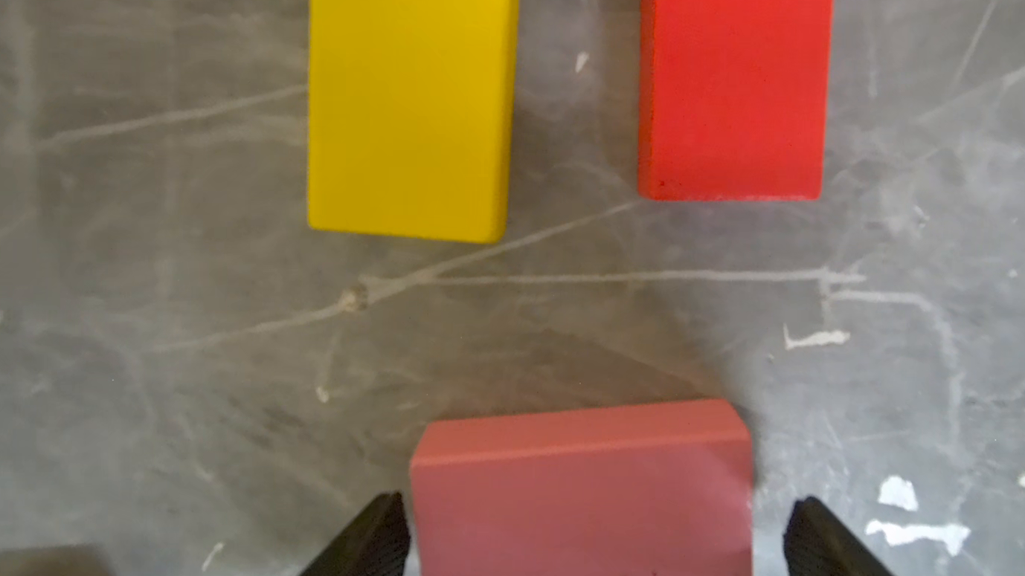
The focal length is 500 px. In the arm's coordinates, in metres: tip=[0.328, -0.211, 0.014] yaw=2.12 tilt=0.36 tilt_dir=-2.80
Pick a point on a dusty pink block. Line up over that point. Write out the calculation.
Dusty pink block: pixel (580, 505)
Spot straight below the gripper: (588, 523)
Gap right in the picture: about -0.003 m
Gap up in the picture: about 0.007 m
Picture right, in the arm's axes = (cos(yaw), sin(yaw)) = (cos(2.12), sin(2.12)) = (-0.522, 0.853)
Picture up, in the arm's axes = (-sin(yaw), cos(yaw)) = (-0.853, -0.522)
Move = gap right * picture right + gap up * picture up = -0.003 * (-0.522, 0.853) + 0.007 * (-0.853, -0.522) = (-0.004, -0.006) m
Target = tip + move = (0.328, -0.211) + (-0.004, -0.006) = (0.324, -0.217) m
Distance to move = sqrt((-0.004)^2 + (-0.006)^2) = 0.007 m
Lined up already (within 0.02 m)? 0.007 < 0.02, so yes
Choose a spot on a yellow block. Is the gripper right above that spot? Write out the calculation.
Yellow block: pixel (412, 25)
Spot straight below the gripper: (588, 523)
Gap right in the picture: about -0.028 m
Gap up in the picture: about 0.083 m
Picture right, in the arm's axes = (cos(yaw), sin(yaw)) = (cos(2.12), sin(2.12)) = (-0.522, 0.853)
Picture up, in the arm's axes = (-sin(yaw), cos(yaw)) = (-0.853, -0.522)
Move = gap right * picture right + gap up * picture up = -0.028 * (-0.522, 0.853) + 0.083 * (-0.853, -0.522) = (-0.056, -0.067) m
Target = tip + move = (0.328, -0.211) + (-0.056, -0.067) = (0.272, -0.278) m
Distance to move = sqrt((-0.056)^2 + (-0.067)^2) = 0.087 m
Lined up (within 0.02 m)? 0.087 >= 0.02, so no
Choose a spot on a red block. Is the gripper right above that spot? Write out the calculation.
Red block: pixel (738, 5)
Spot straight below the gripper: (588, 523)
Gap right in the picture: about 0.024 m
Gap up in the picture: about 0.086 m
Picture right, in the arm's axes = (cos(yaw), sin(yaw)) = (cos(2.12), sin(2.12)) = (-0.522, 0.853)
Picture up, in the arm's axes = (-sin(yaw), cos(yaw)) = (-0.853, -0.522)
Move = gap right * picture right + gap up * picture up = 0.024 * (-0.522, 0.853) + 0.086 * (-0.853, -0.522) = (-0.086, -0.024) m
Target = tip + move = (0.328, -0.211) + (-0.086, -0.024) = (0.242, -0.235) m
Distance to move = sqrt((-0.086)^2 + (-0.024)^2) = 0.089 m
Lined up (within 0.02 m)? 0.089 >= 0.02, so no
